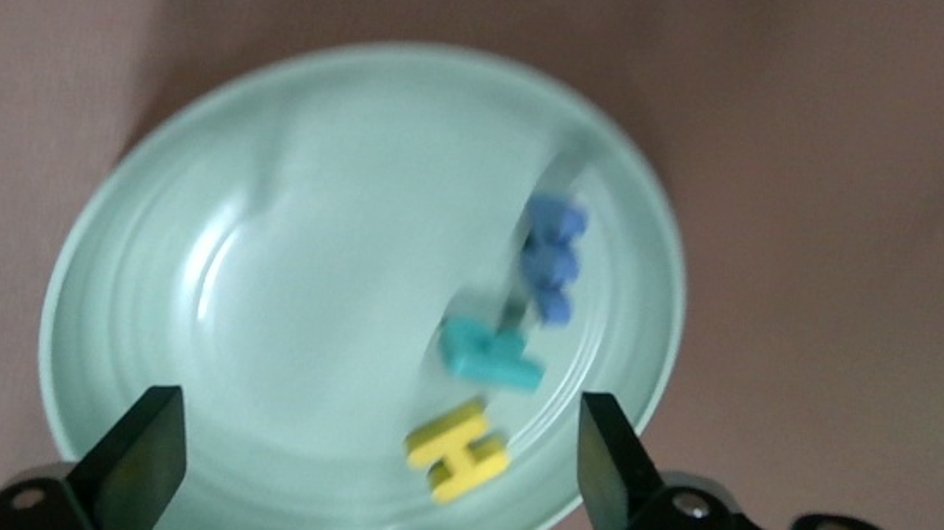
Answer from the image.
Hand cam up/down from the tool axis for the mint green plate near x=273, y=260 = up
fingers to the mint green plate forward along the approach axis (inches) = 2.1
